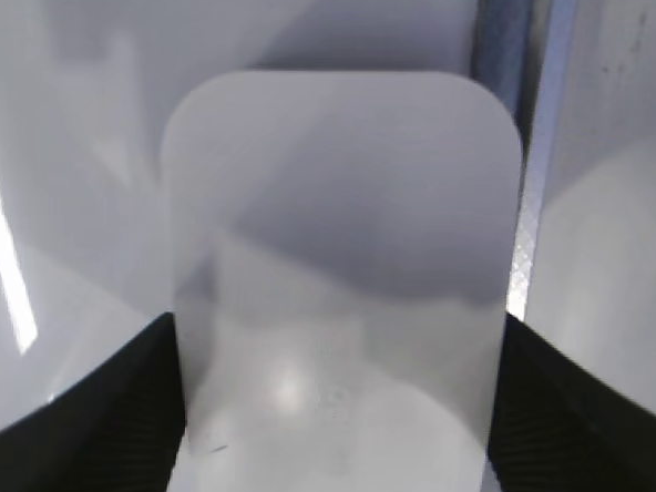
How far into the scene is pixel (539, 418), counting from the camera in centimetres? 8.9 cm.
How far from the camera would you say pixel (644, 436) is in centimetres? 7.3 cm.
quick q: pixel (96, 309) farther from cam than pixel (327, 295)? Yes.
I want to know how far pixel (153, 177) is from the camera. Use centimetres. 12.9 cm.
Is pixel (649, 439) farther from the camera than pixel (8, 325), or is it the other way around? Pixel (8, 325).
In the actual world, pixel (96, 309) is how far from pixel (8, 325) in centimetres? 2.5 cm.
What's the 3D distance pixel (649, 439) to pixel (153, 177) in centimetres? 10.9 cm.
